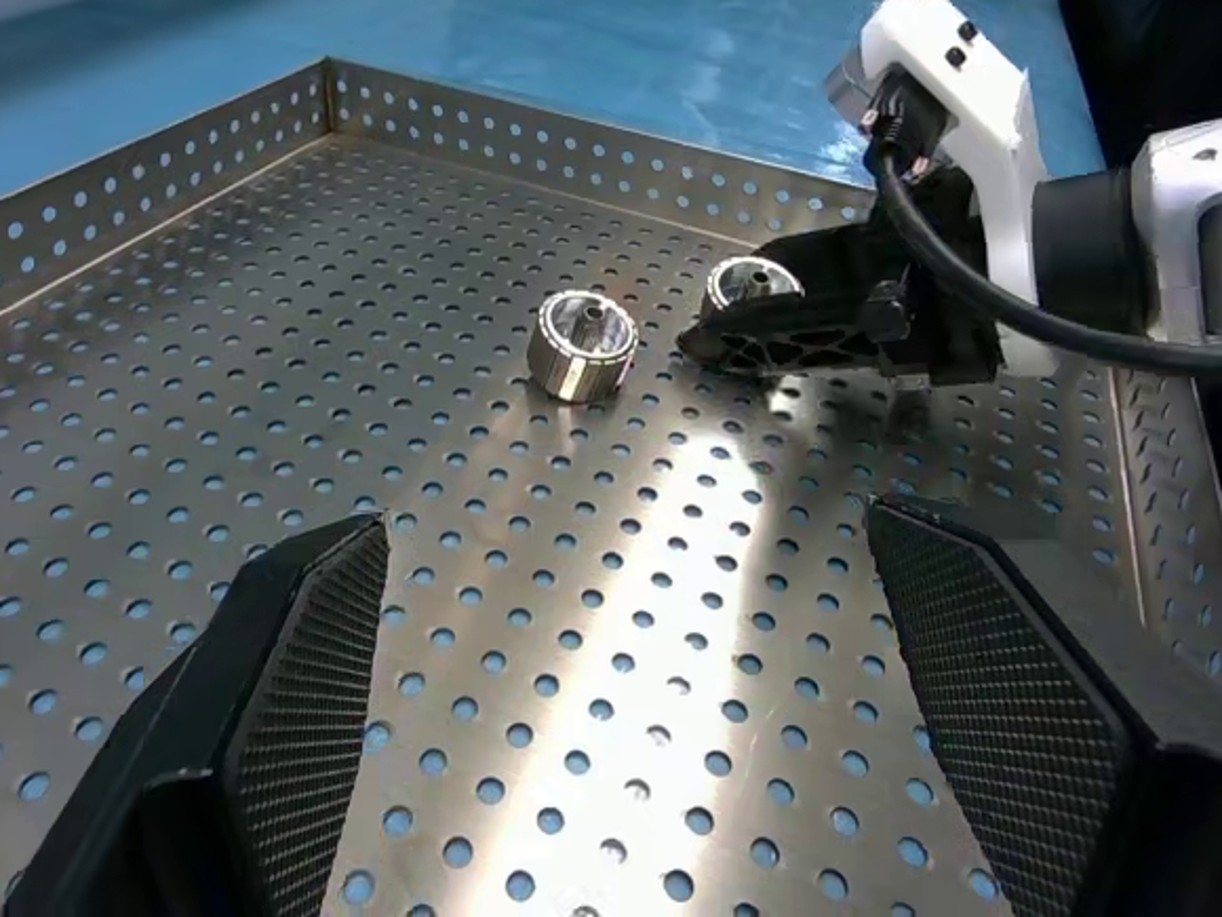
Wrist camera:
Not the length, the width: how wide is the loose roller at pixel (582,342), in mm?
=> roughly 34 millimeters
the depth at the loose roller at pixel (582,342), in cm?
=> roughly 29.5 centimeters
